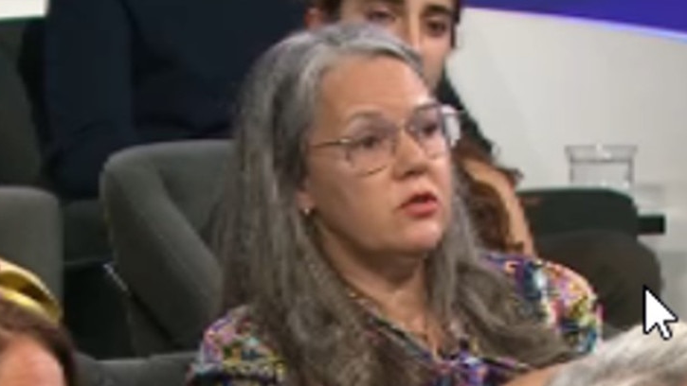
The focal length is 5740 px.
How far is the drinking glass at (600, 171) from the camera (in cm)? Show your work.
Edge pixels: (565, 150), (636, 150)
True span ≈ 13.7 cm
Span in pixels = 636 − 565 = 71 px
Distance = focal length × true span ÷ span in pixels = 5740 × 13.7 ÷ 71 = 1107.6 cm
